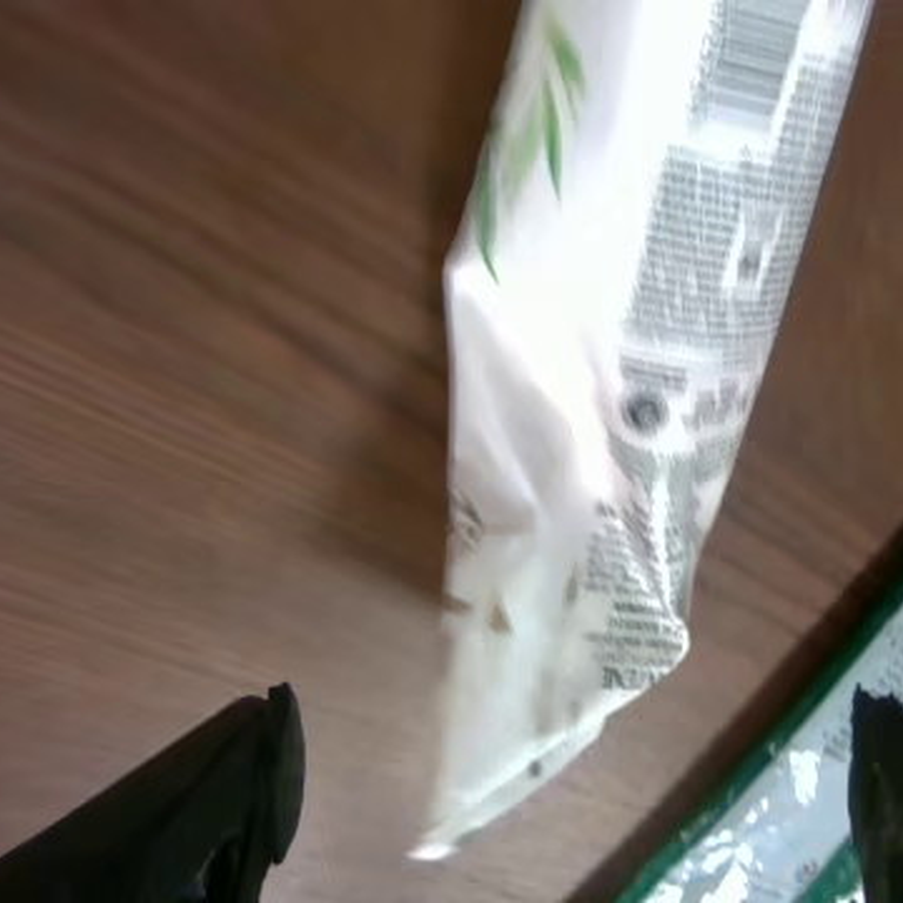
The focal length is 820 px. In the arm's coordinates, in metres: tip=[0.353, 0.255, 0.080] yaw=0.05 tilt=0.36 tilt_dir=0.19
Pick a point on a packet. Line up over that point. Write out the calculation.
Packet: at (620, 267)
Where the gripper would land: (413, 470)
Error right in the image ≈ 0.031 m
Error up in the image ≈ 0.045 m
Image right, in the arm's axes = (cos(yaw), sin(yaw)) = (cos(0.05), sin(0.05)) = (0.999, 0.050)
Image up, in the arm's axes = (-sin(yaw), cos(yaw)) = (-0.050, 0.999)
Move = error right × image right + error up × image up = 0.031 × (0.999, 0.050) + 0.045 × (-0.050, 0.999) = (0.029, 0.047) m
Goal = tip + move = (0.353, 0.255) + (0.029, 0.047) = (0.382, 0.302) m
Length of the move = √(0.029² + 0.047²) = 0.055 m
Lined up to begin with (within 0.02 m)? 0.055 ≥ 0.02, so no
